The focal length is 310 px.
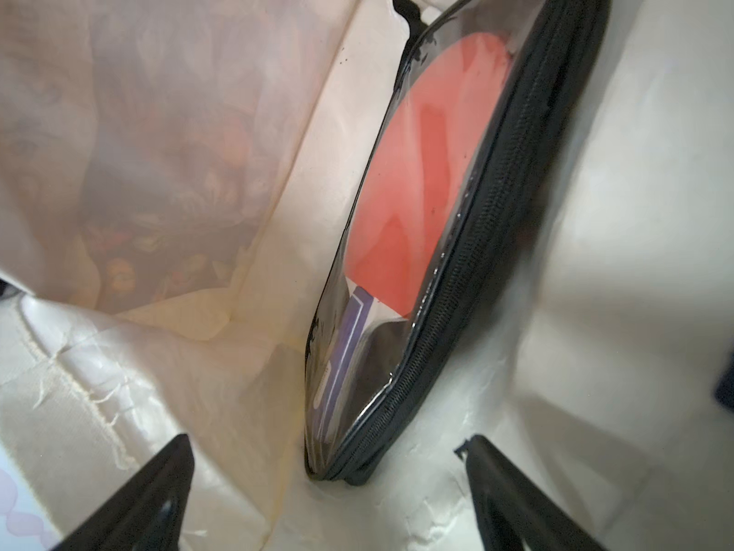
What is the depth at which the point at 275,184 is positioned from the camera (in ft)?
1.024

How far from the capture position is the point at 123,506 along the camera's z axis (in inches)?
2.47

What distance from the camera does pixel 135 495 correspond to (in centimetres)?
6.6

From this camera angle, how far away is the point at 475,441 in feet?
0.300

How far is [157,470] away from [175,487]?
0.010 metres

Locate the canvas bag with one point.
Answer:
(144, 143)

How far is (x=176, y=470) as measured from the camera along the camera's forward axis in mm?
80

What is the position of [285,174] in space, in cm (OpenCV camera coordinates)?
(-8.7, -9.7, 31.3)

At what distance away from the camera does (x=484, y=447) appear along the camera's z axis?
8.7 cm

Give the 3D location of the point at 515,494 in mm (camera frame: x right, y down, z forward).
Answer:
(33, 46, 72)

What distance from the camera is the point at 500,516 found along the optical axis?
84 millimetres

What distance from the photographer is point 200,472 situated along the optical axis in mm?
135
